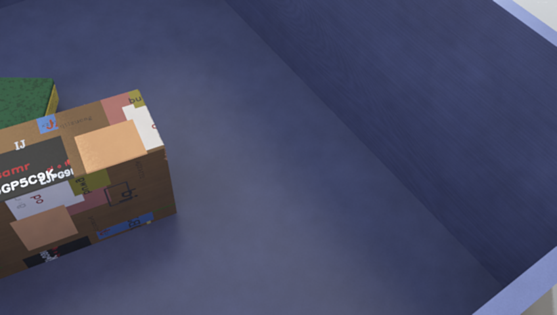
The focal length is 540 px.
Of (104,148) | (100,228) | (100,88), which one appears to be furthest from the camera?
(100,88)

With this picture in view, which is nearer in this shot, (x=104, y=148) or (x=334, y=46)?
(x=104, y=148)

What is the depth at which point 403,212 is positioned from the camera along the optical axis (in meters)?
0.50

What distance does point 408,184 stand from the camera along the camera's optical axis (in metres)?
0.51

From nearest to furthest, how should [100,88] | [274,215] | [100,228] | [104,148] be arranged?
[104,148] < [100,228] < [274,215] < [100,88]

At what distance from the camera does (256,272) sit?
17.96 inches

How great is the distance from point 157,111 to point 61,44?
150 mm

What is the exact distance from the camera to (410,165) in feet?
1.62

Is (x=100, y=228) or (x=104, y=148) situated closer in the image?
(x=104, y=148)

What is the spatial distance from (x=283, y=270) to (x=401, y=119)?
0.17 meters

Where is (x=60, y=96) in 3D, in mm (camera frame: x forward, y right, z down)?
(556, -224, -62)

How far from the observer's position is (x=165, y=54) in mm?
601

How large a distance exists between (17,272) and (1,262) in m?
0.02

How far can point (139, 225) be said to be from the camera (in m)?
0.47

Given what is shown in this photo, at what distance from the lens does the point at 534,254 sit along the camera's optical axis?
412 millimetres

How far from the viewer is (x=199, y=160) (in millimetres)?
520

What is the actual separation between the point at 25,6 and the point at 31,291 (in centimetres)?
36.1

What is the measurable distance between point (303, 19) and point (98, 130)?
234 mm

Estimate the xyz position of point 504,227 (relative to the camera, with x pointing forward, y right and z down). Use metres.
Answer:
(0.427, 0.178, 0.055)

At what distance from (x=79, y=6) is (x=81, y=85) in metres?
0.13

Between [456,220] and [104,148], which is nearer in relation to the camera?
[104,148]

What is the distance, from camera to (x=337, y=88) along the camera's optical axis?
539mm

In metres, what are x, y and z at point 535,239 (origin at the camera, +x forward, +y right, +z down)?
(0.404, 0.192, 0.061)
